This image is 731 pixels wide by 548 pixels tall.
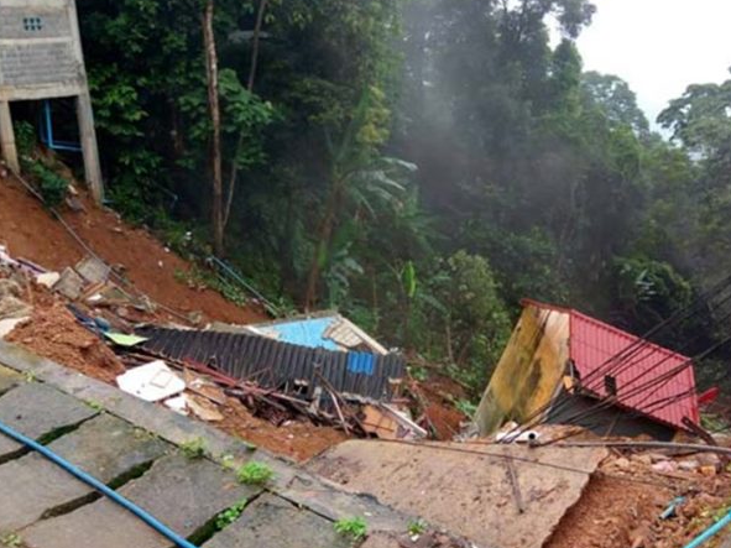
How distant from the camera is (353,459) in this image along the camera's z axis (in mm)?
6021

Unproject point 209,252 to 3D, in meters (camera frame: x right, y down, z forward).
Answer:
(-2.94, -0.40, 13.65)

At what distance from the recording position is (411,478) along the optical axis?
548cm

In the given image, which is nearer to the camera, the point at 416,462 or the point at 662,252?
the point at 416,462

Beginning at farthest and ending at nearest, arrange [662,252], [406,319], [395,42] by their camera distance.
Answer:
1. [662,252]
2. [395,42]
3. [406,319]

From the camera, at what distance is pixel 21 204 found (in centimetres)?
1131

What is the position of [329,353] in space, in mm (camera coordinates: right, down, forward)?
(-410, 928, 8312)

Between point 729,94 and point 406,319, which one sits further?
point 729,94

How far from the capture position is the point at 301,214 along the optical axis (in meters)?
14.8

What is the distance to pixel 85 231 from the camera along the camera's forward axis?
11911 millimetres

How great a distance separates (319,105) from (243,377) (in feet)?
22.1

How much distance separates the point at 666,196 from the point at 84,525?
76.9ft

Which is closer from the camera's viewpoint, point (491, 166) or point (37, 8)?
point (37, 8)

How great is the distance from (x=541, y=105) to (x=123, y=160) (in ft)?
47.1

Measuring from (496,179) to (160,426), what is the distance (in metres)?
20.2

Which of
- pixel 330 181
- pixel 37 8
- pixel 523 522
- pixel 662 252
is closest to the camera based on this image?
pixel 523 522

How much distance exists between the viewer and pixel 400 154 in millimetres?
21834

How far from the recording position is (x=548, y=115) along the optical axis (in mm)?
21729

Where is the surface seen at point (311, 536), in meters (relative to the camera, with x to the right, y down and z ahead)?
(-0.18, 0.88, 2.40)

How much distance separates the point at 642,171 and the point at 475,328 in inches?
407

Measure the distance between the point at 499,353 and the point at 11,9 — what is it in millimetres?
11474

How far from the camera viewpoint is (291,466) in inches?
112

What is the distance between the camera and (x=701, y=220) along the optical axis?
69.2 feet
